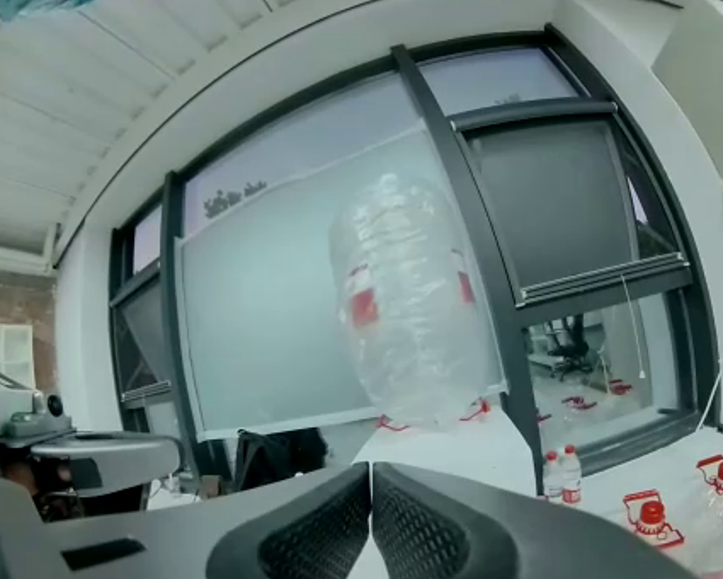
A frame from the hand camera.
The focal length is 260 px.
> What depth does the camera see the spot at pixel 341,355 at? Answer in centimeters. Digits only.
110.7
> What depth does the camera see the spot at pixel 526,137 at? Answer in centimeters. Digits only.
102.2
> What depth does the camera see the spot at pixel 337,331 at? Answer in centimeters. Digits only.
113.4
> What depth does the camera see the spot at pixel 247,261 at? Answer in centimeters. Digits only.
139.3
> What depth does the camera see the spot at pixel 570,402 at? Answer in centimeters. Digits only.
89.9
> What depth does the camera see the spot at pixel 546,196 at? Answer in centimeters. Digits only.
94.6
